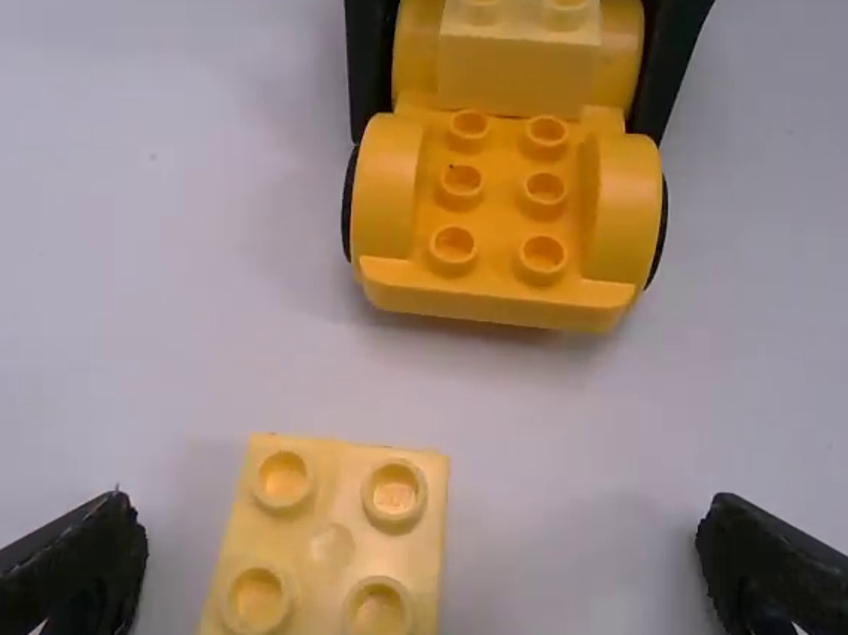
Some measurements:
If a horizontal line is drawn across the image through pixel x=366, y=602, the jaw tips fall above it.
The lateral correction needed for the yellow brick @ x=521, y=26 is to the right.
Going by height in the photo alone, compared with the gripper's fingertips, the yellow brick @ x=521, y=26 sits higher.
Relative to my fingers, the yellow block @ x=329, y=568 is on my left.
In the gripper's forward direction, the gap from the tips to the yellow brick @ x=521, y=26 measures 0.058 meters.
